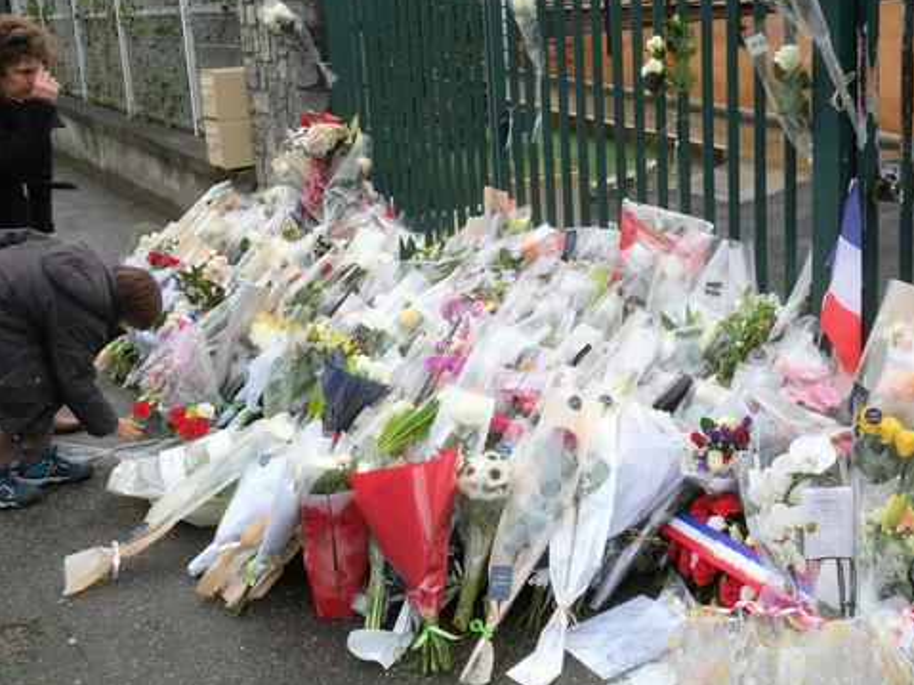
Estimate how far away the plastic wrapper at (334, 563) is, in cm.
308.8
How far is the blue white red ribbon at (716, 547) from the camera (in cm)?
295.3
